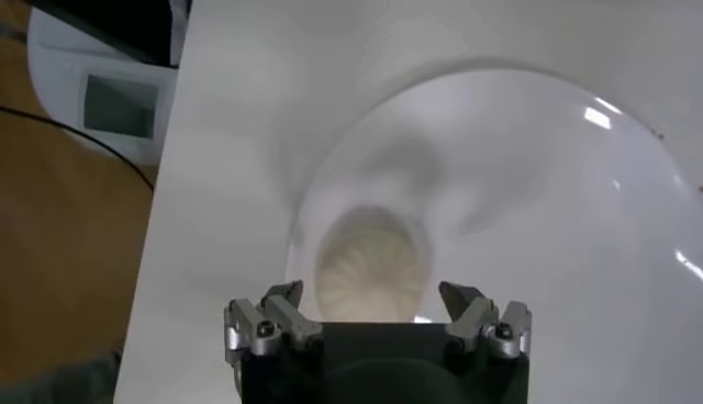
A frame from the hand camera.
The camera is separated from the plate seen at x=527, y=165 by 11.3 inches.
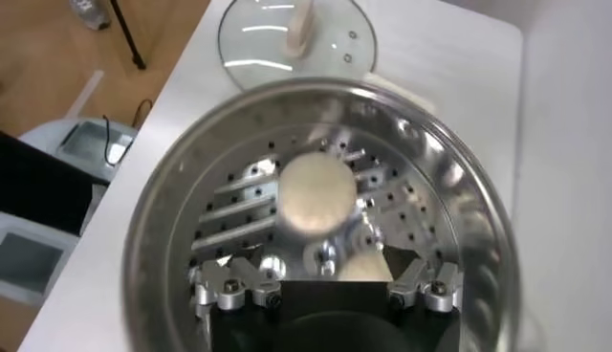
The camera is separated from the steamer seen at x=192, y=181 by 11.7 inches.
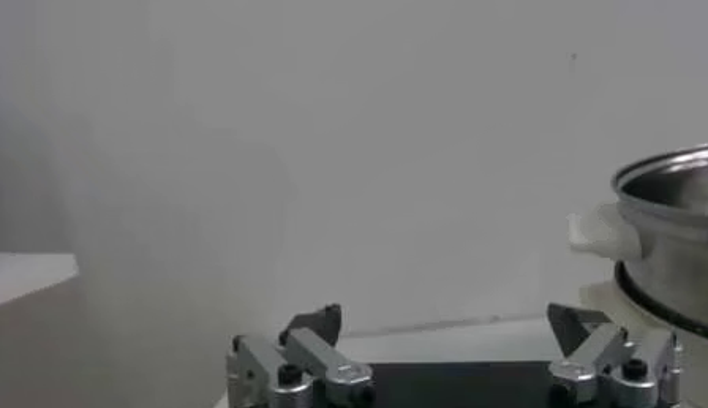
The camera is separated from the point at x=117, y=117 by 28.7 inches.
